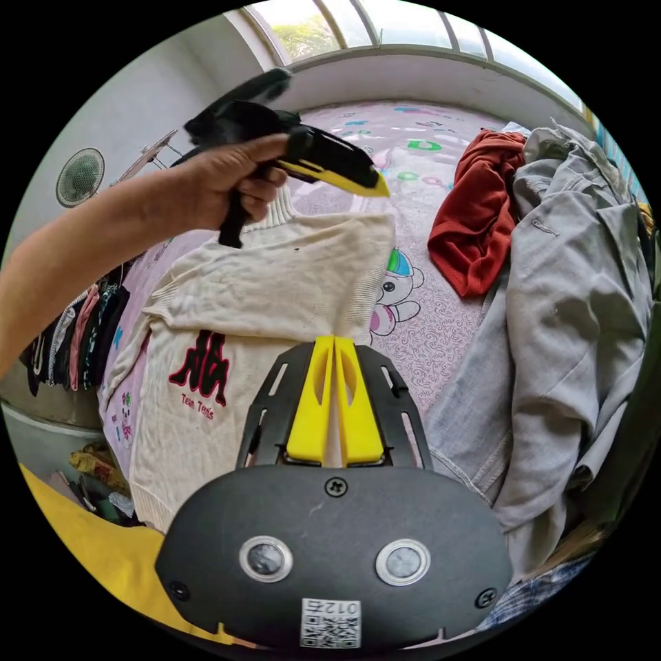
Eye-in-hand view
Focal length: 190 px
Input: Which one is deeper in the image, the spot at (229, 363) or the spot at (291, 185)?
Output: I'd go with the spot at (291, 185).
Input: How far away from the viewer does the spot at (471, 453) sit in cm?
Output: I'd say 13 centimeters.
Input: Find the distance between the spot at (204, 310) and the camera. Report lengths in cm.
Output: The spot at (204, 310) sits about 25 centimeters away.
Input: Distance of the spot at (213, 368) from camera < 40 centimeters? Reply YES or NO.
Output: YES
